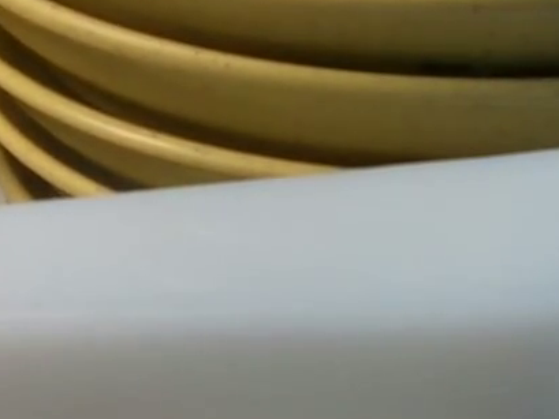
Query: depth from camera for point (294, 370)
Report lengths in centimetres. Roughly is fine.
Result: Approx. 12 cm.
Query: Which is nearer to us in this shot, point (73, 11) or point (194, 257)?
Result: Point (194, 257).
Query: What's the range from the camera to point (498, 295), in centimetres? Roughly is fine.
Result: Approx. 12 cm.
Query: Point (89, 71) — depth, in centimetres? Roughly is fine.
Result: Approx. 18 cm.
